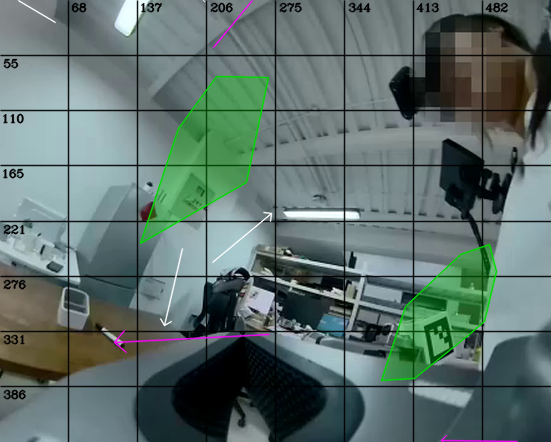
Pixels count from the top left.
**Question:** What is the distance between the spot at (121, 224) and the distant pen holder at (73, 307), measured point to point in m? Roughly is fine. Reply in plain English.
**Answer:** Straight line: 1.1 metres.

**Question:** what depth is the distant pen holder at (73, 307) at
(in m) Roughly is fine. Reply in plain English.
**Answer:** It's roughly 0.3 metres from the lens.

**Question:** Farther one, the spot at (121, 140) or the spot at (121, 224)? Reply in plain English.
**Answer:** Probably the spot at (121, 140).

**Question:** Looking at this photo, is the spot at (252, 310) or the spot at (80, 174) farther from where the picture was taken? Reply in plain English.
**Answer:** It's the spot at (252, 310).

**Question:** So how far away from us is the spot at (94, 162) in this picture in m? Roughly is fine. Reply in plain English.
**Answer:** Its depth is about 1.3 metres.

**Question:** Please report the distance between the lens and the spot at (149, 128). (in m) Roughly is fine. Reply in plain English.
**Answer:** 1.8 metres.

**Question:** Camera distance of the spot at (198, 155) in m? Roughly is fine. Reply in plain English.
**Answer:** Close to 2.3 metres.

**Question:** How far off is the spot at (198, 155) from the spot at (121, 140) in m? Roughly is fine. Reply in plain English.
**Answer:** About 1.0 metres, straight-line.

